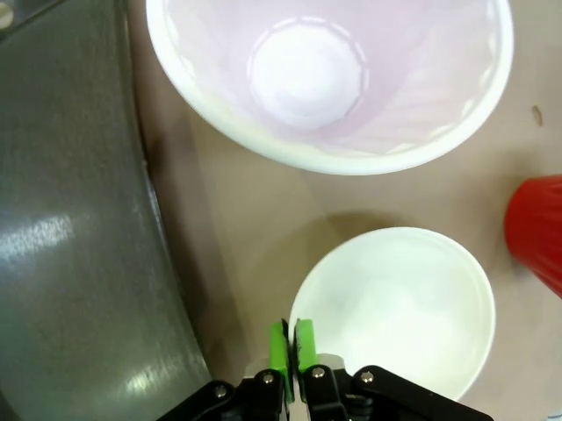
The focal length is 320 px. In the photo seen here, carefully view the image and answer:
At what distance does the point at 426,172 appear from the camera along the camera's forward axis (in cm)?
17.9

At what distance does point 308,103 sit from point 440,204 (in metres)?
0.105

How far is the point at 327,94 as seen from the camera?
0.161 metres

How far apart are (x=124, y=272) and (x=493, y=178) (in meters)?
0.248

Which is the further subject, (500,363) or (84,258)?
(500,363)

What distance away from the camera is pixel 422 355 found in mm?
159

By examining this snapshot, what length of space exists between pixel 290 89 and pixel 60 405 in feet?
0.922

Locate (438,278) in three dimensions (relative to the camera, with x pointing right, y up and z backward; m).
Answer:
(0.088, -0.033, -0.153)

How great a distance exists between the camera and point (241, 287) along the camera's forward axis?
177mm

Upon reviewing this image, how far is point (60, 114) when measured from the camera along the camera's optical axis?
144 millimetres

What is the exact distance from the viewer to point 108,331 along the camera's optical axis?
0.561 ft

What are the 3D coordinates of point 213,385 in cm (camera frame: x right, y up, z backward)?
(-1.9, -5.3, -9.0)

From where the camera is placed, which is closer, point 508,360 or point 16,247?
point 16,247

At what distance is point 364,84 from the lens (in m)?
0.159

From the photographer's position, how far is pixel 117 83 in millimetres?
145

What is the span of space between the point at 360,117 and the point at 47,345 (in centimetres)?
24.3

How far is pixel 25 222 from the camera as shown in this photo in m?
0.153

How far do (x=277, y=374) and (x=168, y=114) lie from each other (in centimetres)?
13.2

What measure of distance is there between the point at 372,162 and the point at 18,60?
20.7cm

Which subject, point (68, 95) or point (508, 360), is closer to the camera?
point (68, 95)

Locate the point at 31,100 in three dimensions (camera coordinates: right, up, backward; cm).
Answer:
(-14.3, 6.9, -13.9)
